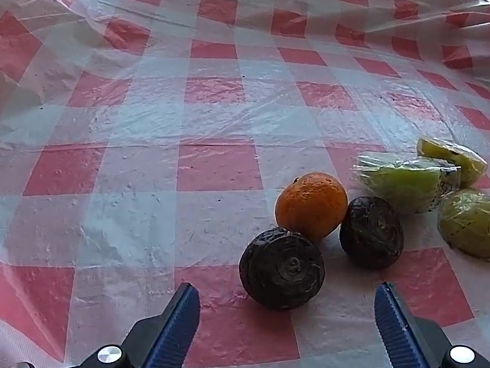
Hit the red-and-white checked plastic cloth at column 112, row 106 sideways toward the nearest side edge of the frame. Which way is that, left or right? left
If the picture were mirrored top-to-bottom, would the orange at column 310, row 206 then sit nearer the bottom edge than the dark round fruit at column 280, row 265? yes
